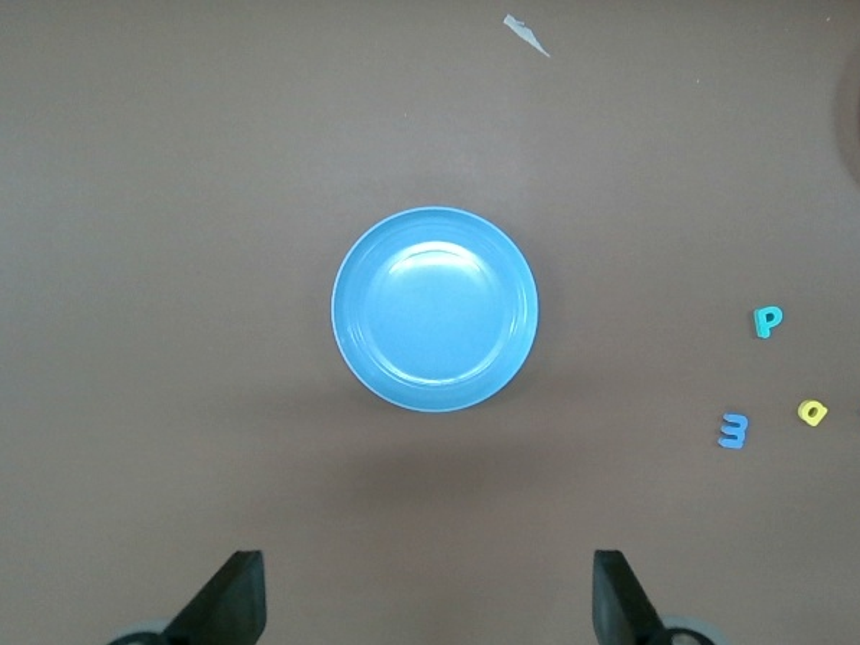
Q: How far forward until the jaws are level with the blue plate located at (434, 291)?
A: ~395 mm.
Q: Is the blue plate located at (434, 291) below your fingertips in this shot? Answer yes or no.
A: No.
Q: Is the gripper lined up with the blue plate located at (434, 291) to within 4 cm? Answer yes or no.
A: No.
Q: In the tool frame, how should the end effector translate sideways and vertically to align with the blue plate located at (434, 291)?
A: Left by 21 mm, up by 87 mm.
